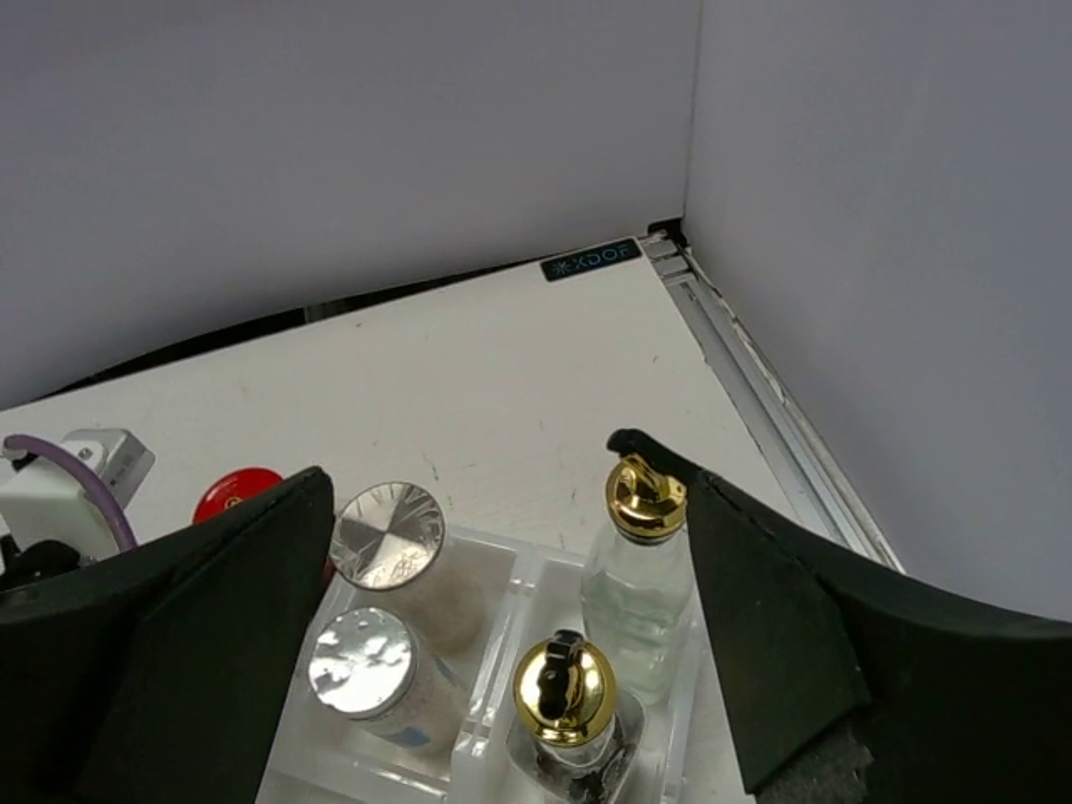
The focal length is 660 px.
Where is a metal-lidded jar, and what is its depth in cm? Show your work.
Location: (392, 548)
Opposite edges: (362, 602), (452, 546)
Size in the image = √((452 - 362)² + (602 - 546)²) = 106 px
Real size ≈ 6.4 cm
Distance = focal length · real size / size in the image = 660 · 6.4 / 106 = 39.8 cm
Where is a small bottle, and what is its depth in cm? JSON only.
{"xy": [639, 578], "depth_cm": 29.8}
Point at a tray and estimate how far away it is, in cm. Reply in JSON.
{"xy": [325, 761], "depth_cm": 42.9}
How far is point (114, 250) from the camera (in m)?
0.621
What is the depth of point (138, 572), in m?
0.087
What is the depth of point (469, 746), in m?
0.392
